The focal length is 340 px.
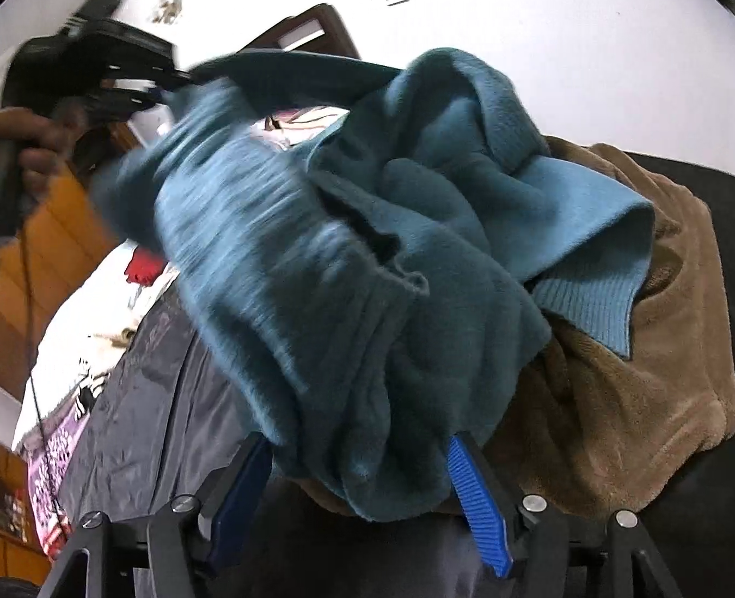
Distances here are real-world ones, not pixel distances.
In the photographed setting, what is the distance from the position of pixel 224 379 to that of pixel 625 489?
329 millimetres

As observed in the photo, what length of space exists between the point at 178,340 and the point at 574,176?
457 mm

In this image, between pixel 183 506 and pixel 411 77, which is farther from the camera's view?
pixel 411 77

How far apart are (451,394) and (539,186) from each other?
189 mm

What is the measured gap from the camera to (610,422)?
14.2 cm

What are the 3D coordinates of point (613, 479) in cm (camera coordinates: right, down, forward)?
(13.1, 8.8, 12.0)

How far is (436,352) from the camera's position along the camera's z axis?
13.5cm

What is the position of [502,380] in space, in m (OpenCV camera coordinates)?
(0.062, 0.035, 0.141)

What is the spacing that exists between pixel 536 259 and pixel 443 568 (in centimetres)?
19.0

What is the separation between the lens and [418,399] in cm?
12.8

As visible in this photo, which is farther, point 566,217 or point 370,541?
point 566,217

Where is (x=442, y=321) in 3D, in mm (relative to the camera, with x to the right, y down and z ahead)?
(31, 9, 138)

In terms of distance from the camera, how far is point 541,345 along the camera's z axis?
0.524ft

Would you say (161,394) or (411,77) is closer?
(411,77)

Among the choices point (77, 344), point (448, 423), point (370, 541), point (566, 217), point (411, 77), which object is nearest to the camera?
point (448, 423)

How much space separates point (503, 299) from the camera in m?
0.150

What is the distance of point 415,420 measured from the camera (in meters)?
0.129

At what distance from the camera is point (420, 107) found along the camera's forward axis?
0.857 feet

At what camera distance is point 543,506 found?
0.064m

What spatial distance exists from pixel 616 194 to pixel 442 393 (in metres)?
0.192

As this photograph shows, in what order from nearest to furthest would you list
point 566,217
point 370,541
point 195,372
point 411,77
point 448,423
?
1. point 448,423
2. point 370,541
3. point 566,217
4. point 411,77
5. point 195,372

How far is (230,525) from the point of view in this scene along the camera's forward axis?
2.54 inches

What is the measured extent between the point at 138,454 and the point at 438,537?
31.6 centimetres
